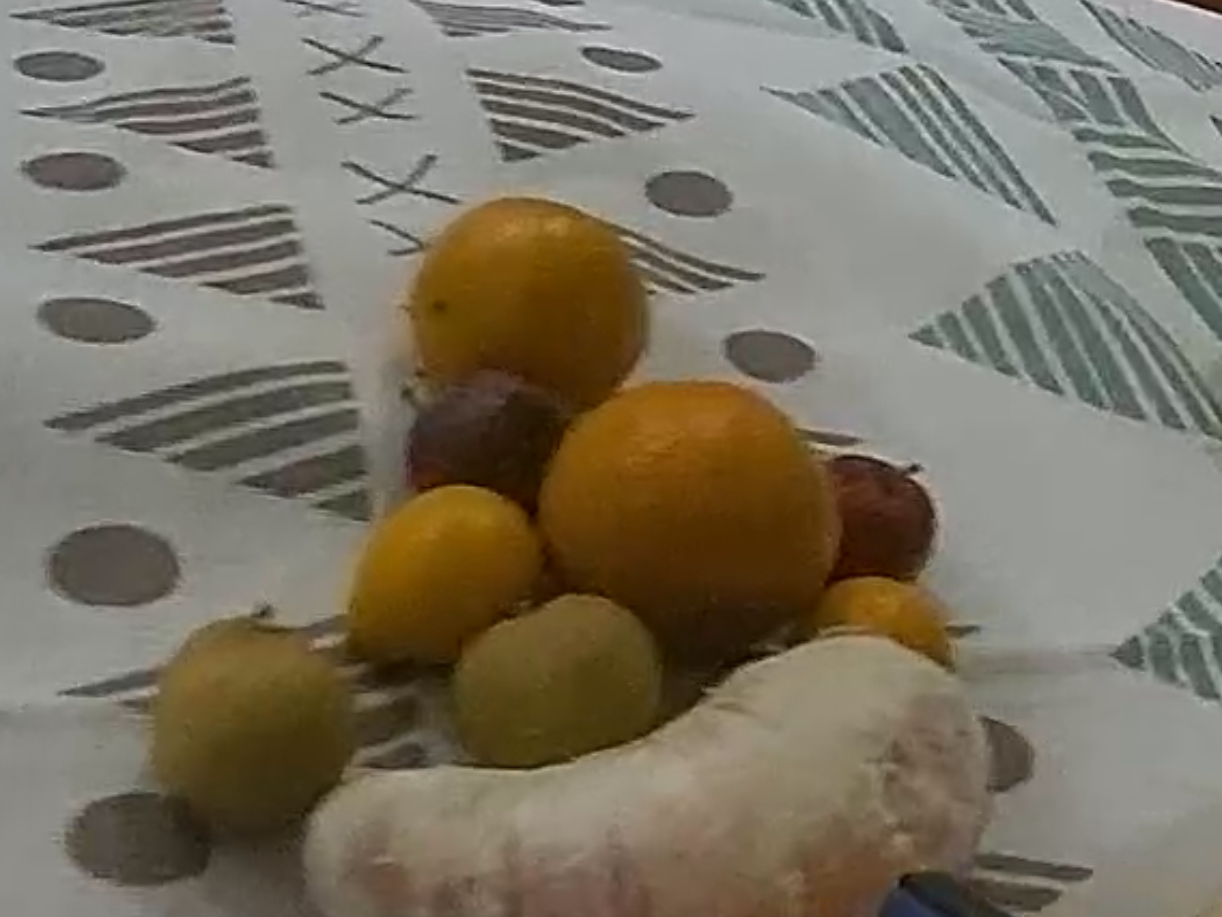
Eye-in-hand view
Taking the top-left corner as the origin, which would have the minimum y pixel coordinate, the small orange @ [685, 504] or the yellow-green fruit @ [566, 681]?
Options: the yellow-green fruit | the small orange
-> the small orange
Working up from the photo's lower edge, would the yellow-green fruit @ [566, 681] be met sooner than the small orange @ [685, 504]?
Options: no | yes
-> yes
